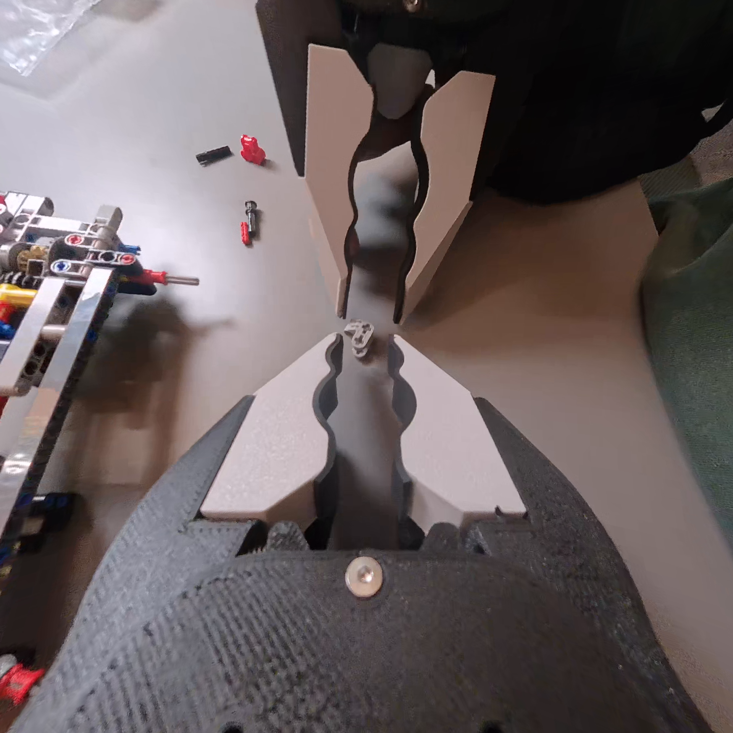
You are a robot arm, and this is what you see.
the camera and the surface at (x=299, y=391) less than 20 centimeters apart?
Yes.
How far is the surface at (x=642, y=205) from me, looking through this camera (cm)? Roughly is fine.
Looks like 20 centimeters.
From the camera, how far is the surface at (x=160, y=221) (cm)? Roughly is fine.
The depth is 20 centimeters.
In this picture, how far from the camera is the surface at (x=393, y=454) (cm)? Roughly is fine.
Maybe 15 centimeters.
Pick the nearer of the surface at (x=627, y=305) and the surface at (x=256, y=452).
The surface at (x=256, y=452) is nearer.
